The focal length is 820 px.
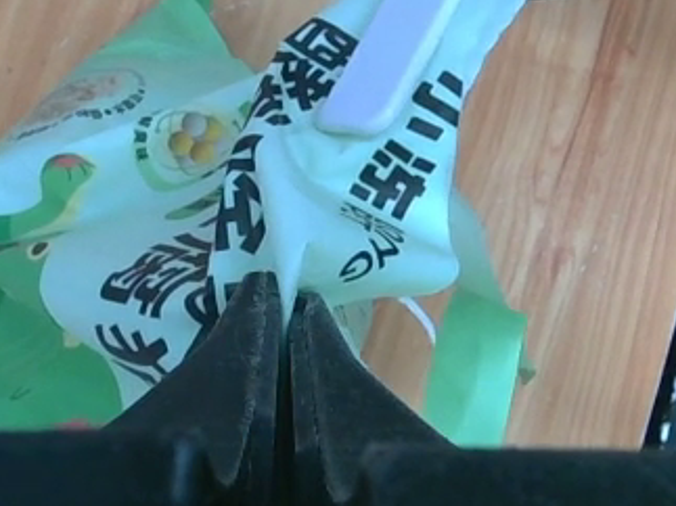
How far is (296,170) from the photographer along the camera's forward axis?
165mm

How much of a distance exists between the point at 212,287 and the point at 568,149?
255 millimetres

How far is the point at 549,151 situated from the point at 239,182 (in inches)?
9.35

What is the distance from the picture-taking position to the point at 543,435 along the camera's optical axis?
0.360 m

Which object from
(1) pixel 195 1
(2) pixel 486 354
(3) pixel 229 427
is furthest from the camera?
(1) pixel 195 1

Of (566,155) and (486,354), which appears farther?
(566,155)

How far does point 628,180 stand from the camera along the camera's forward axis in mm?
374

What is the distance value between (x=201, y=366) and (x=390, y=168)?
8.0cm

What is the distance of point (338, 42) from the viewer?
0.185m

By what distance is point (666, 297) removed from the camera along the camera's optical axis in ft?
1.218

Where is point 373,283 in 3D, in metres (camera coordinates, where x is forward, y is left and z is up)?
(0.155, -0.006, -0.005)

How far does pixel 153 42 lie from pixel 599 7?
0.674 feet

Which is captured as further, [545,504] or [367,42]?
[367,42]

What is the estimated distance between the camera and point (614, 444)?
0.363 m

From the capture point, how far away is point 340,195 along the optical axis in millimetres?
165

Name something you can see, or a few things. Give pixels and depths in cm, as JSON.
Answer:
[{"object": "white clip", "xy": [423, 26], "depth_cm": 17.0}]

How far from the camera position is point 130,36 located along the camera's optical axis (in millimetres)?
330

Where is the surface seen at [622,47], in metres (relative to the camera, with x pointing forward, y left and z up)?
(0.379, -0.131, 0.095)
